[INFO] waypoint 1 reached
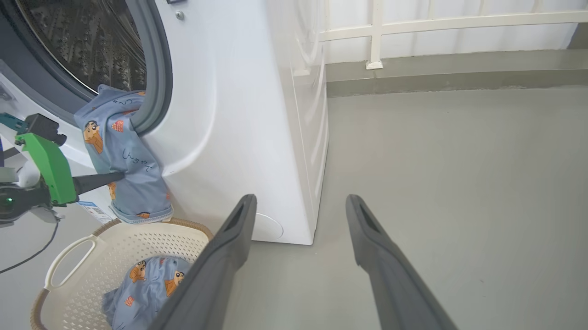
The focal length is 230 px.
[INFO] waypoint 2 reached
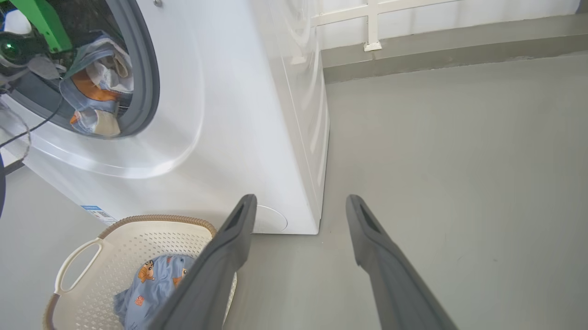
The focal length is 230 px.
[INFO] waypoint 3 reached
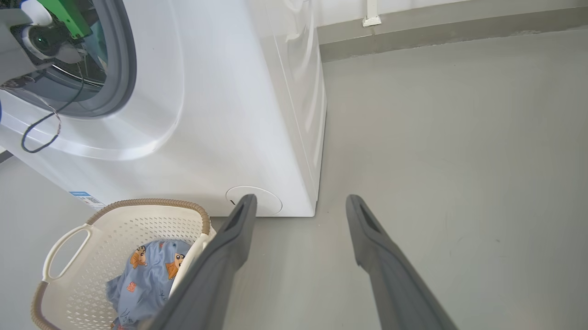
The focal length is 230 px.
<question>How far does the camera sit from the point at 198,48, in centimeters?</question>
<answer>21.1 cm</answer>
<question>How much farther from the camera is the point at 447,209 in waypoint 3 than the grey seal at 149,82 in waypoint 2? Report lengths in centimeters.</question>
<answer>12.8 cm</answer>
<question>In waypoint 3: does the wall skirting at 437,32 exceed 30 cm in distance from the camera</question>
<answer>yes</answer>
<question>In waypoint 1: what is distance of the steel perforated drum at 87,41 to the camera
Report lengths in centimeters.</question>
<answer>50.1 cm</answer>
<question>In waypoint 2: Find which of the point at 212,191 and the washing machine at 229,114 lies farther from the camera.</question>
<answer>the point at 212,191</answer>
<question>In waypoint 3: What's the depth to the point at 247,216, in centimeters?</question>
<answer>8.6 cm</answer>
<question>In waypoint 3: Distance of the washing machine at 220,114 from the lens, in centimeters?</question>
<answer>26.9 cm</answer>
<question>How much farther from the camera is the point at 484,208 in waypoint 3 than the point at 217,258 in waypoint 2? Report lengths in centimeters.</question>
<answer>31.6 cm</answer>
